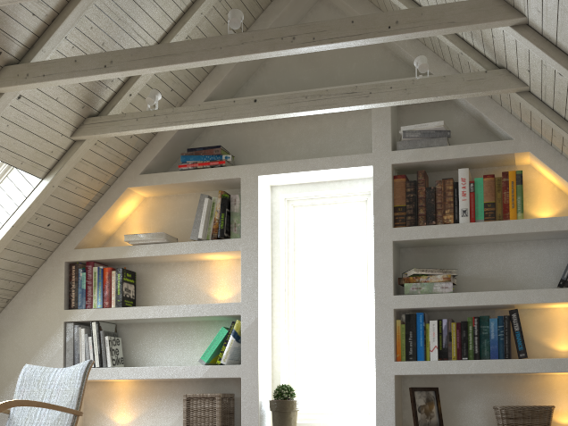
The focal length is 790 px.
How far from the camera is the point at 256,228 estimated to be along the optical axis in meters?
4.08

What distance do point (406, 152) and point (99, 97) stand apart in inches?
58.3

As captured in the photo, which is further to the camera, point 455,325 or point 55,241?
point 55,241

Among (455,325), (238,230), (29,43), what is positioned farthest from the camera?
(238,230)

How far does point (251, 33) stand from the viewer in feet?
9.90

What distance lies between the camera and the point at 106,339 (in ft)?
13.9

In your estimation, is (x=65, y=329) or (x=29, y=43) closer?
(x=29, y=43)

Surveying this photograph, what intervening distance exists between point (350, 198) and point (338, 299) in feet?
1.78

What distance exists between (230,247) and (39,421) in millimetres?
1350

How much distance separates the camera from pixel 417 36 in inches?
112

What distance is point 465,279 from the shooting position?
12.8 ft

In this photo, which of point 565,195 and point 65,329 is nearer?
point 565,195

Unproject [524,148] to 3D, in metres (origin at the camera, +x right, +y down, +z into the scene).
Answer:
(1.13, -0.30, 3.75)

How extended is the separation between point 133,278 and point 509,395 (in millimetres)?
2126

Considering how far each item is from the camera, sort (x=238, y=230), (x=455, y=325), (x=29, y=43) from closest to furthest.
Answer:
(x=29, y=43) < (x=455, y=325) < (x=238, y=230)

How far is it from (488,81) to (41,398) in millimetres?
2277

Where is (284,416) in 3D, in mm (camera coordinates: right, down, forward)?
(-1, 1013, 3842)

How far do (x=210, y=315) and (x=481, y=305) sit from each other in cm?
138

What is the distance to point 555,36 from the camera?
8.67 ft

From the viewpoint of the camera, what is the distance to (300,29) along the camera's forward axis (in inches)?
117

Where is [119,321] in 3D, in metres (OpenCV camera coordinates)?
(-0.90, 0.59, 4.29)

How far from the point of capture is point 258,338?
3.95 metres

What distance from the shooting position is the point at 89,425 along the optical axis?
171 inches
